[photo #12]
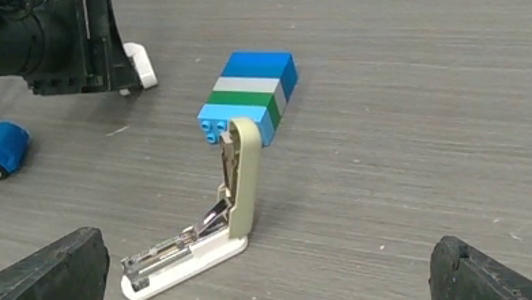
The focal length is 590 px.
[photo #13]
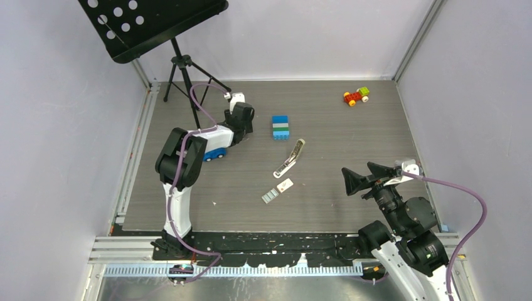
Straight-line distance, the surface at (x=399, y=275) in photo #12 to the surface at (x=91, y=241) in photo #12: 32 centimeters.
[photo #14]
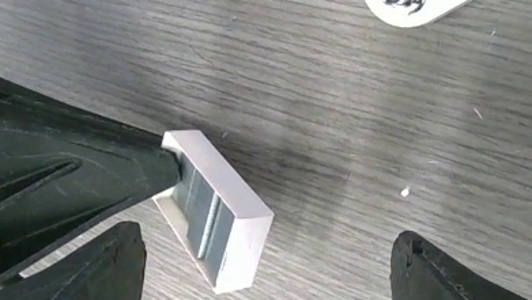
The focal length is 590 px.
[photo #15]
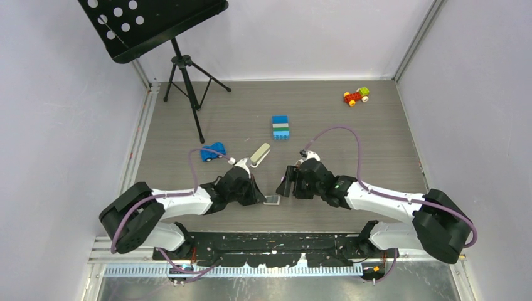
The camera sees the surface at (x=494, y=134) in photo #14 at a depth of 16 centimeters.
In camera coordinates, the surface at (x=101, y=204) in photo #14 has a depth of 21 centimeters.
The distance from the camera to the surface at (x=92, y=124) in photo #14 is 20 centimeters.
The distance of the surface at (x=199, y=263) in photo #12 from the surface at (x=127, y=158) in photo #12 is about 17 centimeters.
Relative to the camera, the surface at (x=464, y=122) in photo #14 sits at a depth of 16 centimeters.
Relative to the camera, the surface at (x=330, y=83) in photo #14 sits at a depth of 18 centimeters.
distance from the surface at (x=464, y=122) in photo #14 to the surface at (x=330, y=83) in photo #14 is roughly 4 centimeters
